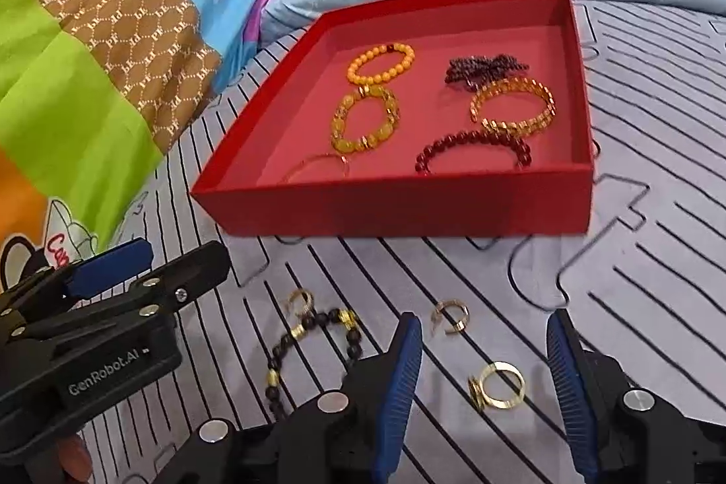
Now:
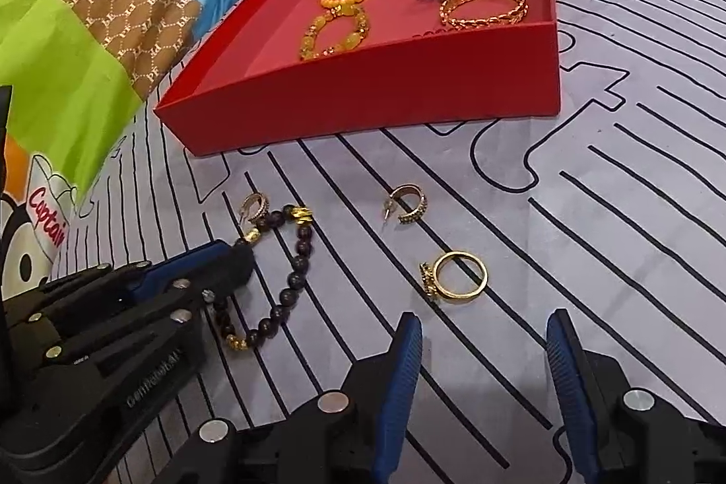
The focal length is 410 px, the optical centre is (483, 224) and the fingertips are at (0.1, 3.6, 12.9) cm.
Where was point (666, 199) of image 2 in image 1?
[677, 319]
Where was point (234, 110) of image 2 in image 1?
[272, 205]
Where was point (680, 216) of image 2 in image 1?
[689, 335]
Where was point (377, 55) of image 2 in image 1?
[425, 184]
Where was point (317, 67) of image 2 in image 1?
[359, 185]
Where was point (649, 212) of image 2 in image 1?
[663, 332]
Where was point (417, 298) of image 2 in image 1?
[465, 405]
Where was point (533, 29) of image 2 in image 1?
[570, 173]
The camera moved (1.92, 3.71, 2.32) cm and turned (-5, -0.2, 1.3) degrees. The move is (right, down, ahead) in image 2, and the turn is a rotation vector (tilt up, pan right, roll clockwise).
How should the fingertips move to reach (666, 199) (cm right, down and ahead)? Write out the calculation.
In image 1: (677, 319)
Lens distortion: too large to triangulate
Estimated depth ~ 15.3 cm
Right of the camera ~ 7.4 cm
Down from the camera ~ -1.0 cm
Offset = (right, down, depth) - fingertips = (7.4, -1.0, 15.3) - (0.1, 3.6, 12.9) = (7.3, -4.6, 2.4) cm
Between the fingers? no
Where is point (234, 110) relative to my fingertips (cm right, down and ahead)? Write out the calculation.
In image 1: (272, 205)
Lens distortion: too large to triangulate
Estimated depth ~ 19.0 cm
Right of the camera ~ -13.7 cm
Down from the camera ~ -6.3 cm
Offset = (right, down, depth) - fingertips = (-13.7, -6.3, 19.0) - (0.1, 3.6, 12.9) = (-13.8, -9.9, 6.1) cm
Between the fingers? no
